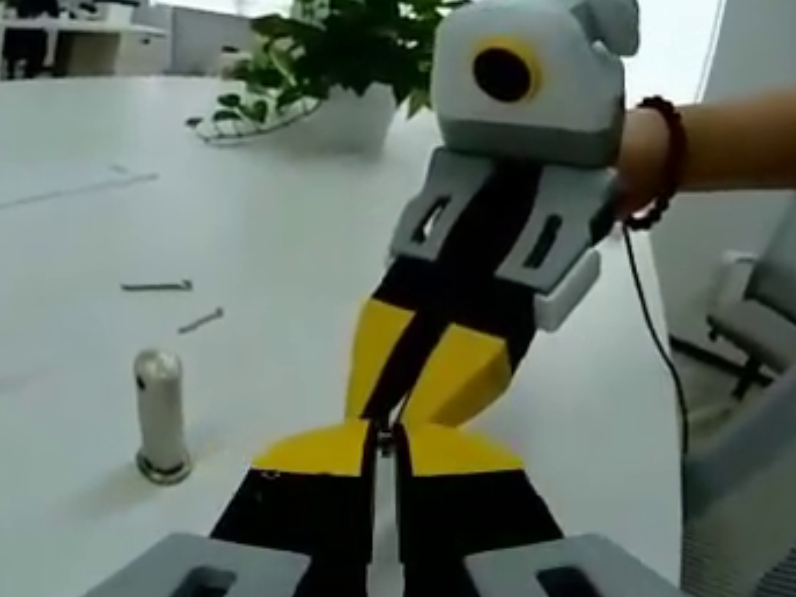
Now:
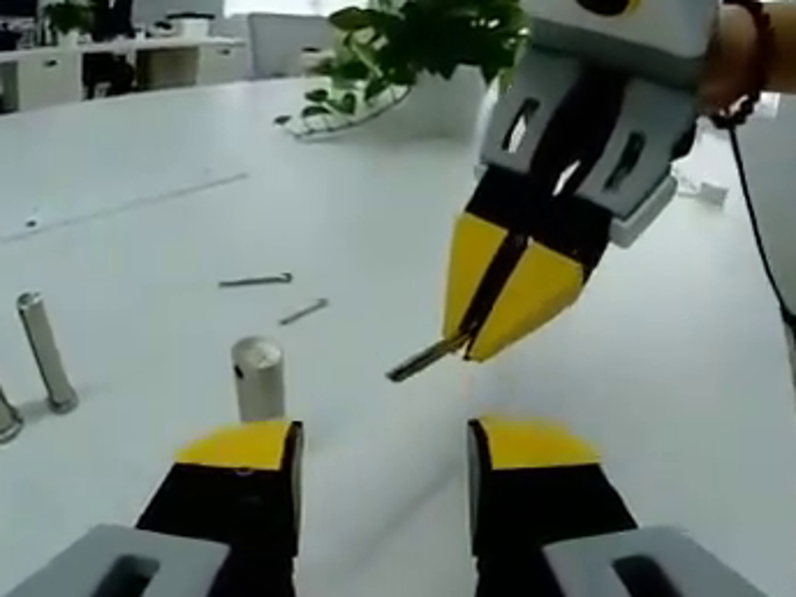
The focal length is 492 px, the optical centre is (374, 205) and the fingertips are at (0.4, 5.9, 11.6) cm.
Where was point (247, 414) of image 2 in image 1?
[147, 425]
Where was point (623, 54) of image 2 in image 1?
[532, 141]
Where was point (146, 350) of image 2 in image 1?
[51, 351]
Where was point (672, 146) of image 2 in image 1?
[589, 222]
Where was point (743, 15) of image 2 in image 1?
[656, 117]
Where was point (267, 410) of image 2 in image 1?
[167, 422]
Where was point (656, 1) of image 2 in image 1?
[557, 82]
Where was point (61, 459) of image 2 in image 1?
out of view
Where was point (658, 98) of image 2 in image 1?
[571, 180]
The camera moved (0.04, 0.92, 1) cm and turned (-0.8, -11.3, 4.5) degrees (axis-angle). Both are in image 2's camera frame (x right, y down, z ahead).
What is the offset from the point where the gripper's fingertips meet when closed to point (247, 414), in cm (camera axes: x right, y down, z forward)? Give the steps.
Same point in image 1: (147, 425)
Lens distortion: too large to triangulate
Depth by eye ≈ 17.4 cm
Right of the camera ≈ -4.9 cm
Down from the camera ≈ 8.1 cm
Offset = (right, down, depth) − fingertips = (-4.9, 8.1, 17.4) − (0.4, 5.9, 11.6) = (-5.3, 2.2, 5.8) cm
Would closing now pinch that exact spot? no
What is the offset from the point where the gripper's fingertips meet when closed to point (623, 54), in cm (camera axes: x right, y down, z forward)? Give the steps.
Same point in image 1: (532, 141)
Lens distortion: too large to triangulate
Depth by eye ≈ 15.8 cm
Right of the camera ≈ 9.1 cm
Down from the camera ≈ -5.6 cm
Offset = (right, down, depth) − fingertips = (9.1, -5.6, 15.8) − (0.4, 5.9, 11.6) = (8.7, -11.5, 4.2) cm
Would closing now pinch that exact spot? no
